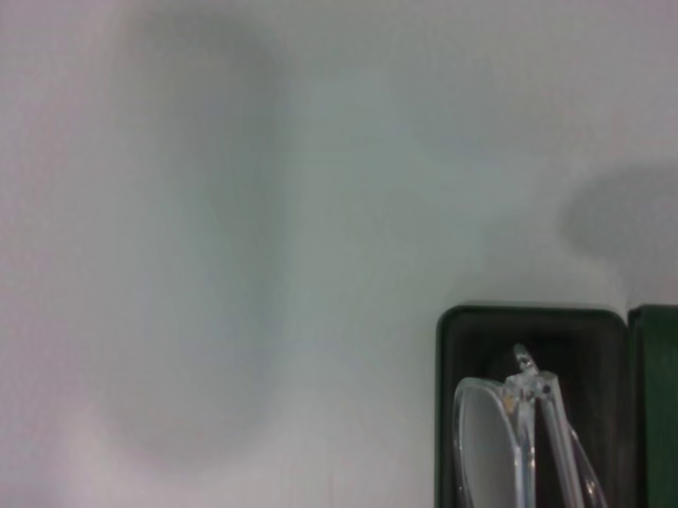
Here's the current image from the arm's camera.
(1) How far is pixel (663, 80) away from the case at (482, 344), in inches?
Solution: About 4.9 inches apart.
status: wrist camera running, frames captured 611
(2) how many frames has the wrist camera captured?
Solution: it has captured 611 frames.
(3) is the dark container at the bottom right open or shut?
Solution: open
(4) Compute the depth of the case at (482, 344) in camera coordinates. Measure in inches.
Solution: The camera is 9.1 inches from the case at (482, 344).
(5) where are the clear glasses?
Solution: in the dark green case
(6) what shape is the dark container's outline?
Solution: rectangular with rounded corners
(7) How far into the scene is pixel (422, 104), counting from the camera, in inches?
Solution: Its depth is about 9.9 inches.
